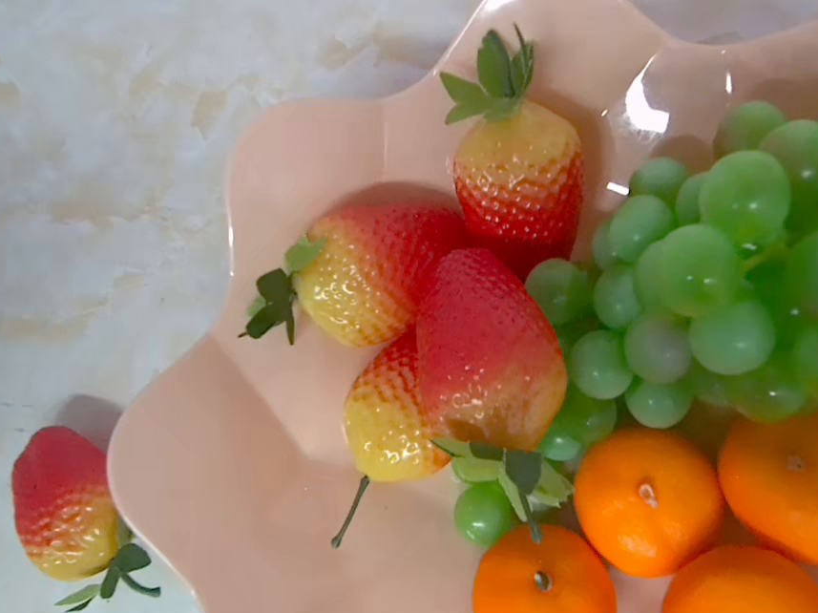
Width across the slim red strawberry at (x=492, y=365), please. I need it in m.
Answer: 0.040
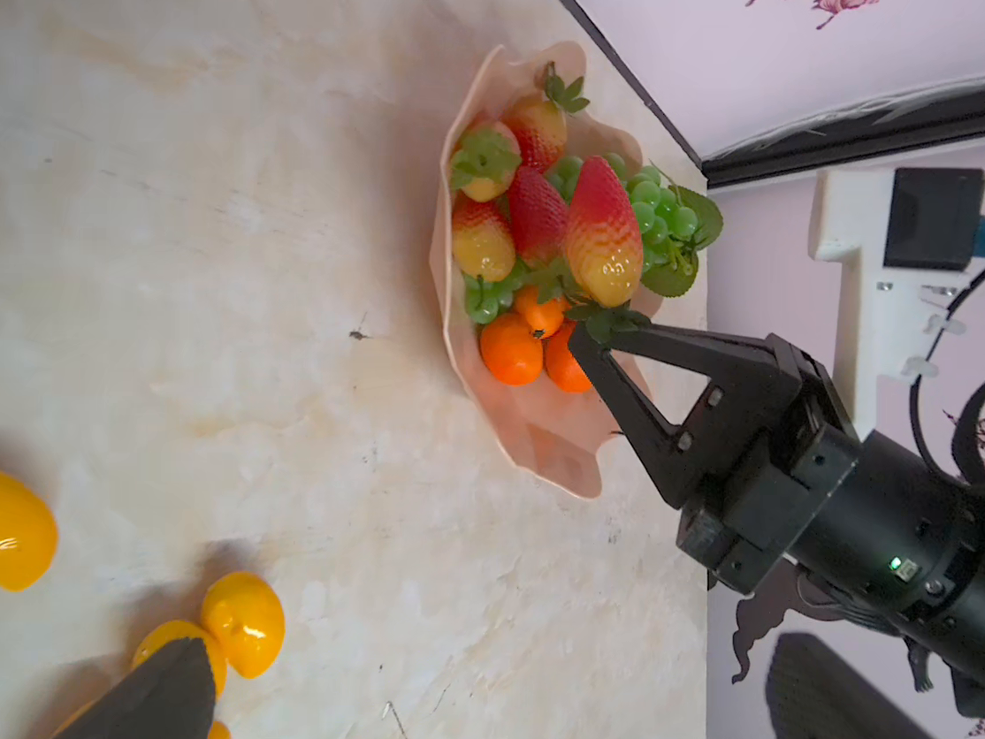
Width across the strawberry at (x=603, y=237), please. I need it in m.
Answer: 0.029
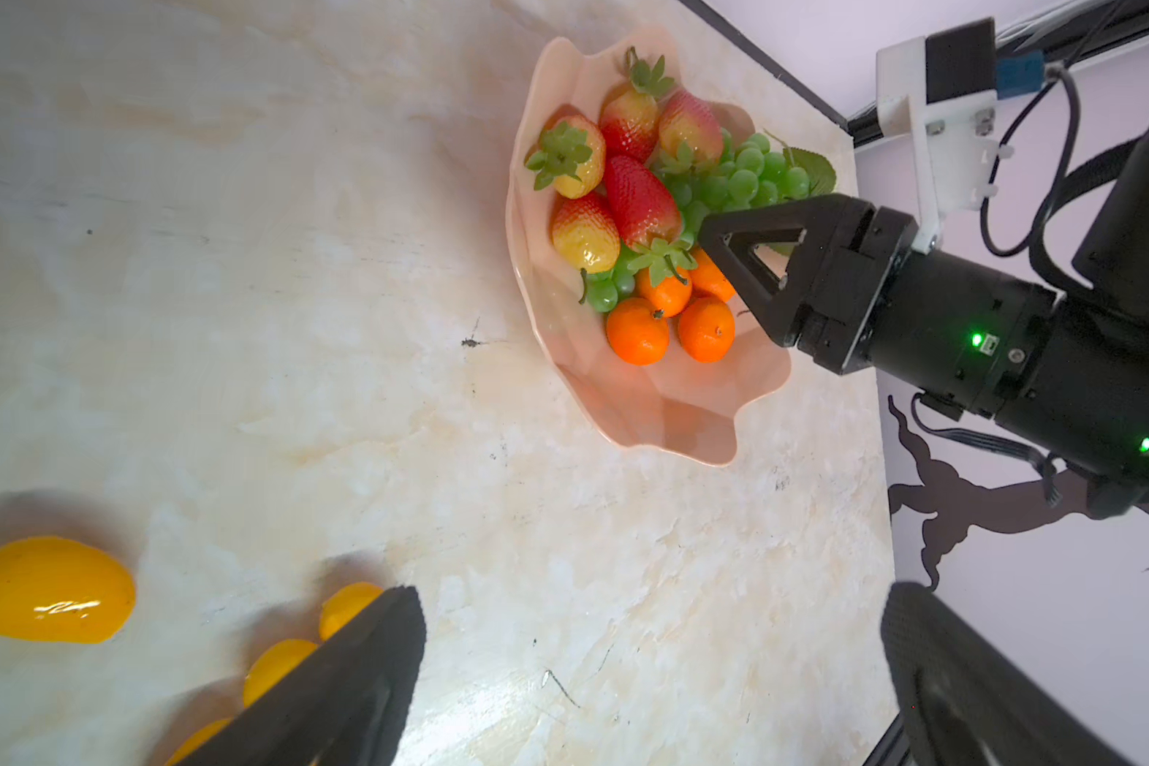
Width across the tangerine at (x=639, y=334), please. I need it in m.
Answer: 0.041
